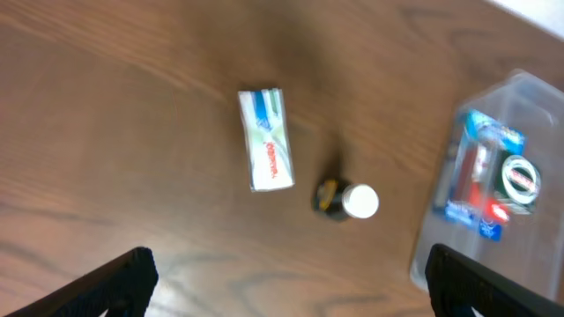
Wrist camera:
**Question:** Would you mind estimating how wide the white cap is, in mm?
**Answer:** approx. 35 mm

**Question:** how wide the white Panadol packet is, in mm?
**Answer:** approx. 51 mm

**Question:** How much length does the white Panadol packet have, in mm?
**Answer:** approx. 124 mm

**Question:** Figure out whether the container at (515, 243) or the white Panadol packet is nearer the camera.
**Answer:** the white Panadol packet

